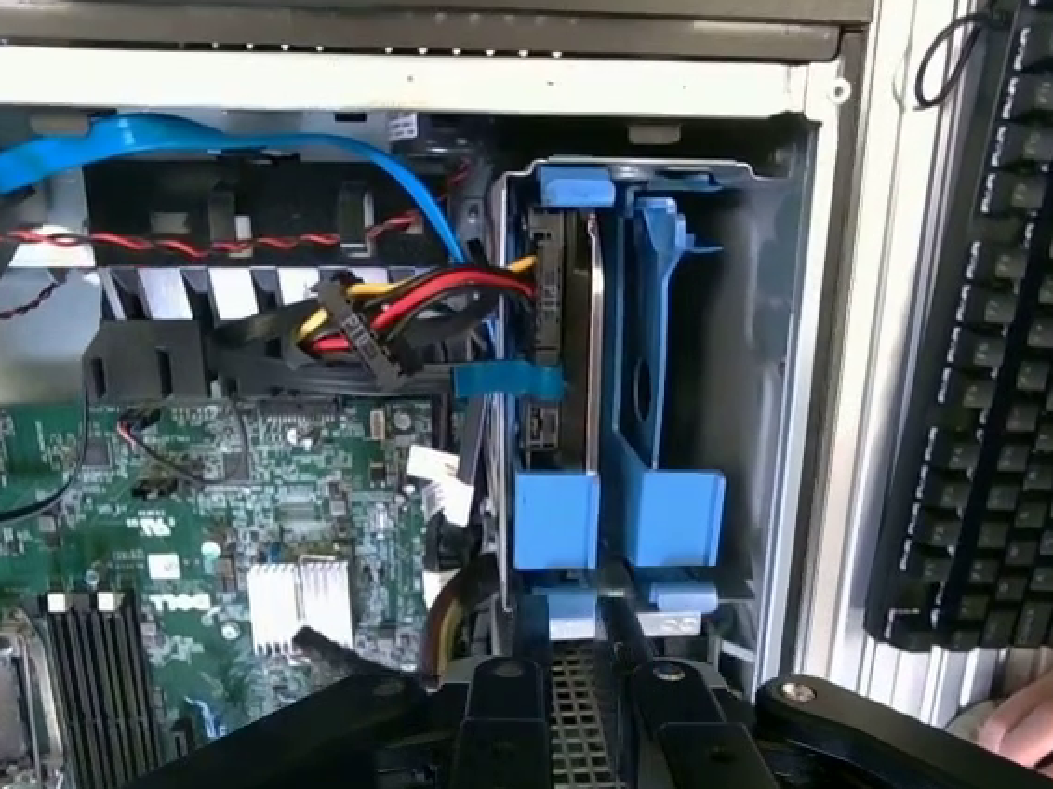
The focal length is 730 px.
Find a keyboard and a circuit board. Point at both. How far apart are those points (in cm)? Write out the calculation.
Keyboard: at (996, 548), depth ≈ 35.2 cm
Circuit board: at (315, 494), depth ≈ 32.7 cm
Gap across the image ≈ 32.5 cm
Depth gap = 35.2 − 32.7 = 2.5 cm
Straight-line distance = √(gap across the image² + depth gap²) = √(32.5² + 2.5²) = 32.6 cm
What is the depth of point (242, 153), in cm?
20.4
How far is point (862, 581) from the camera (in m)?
0.386
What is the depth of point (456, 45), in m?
0.147
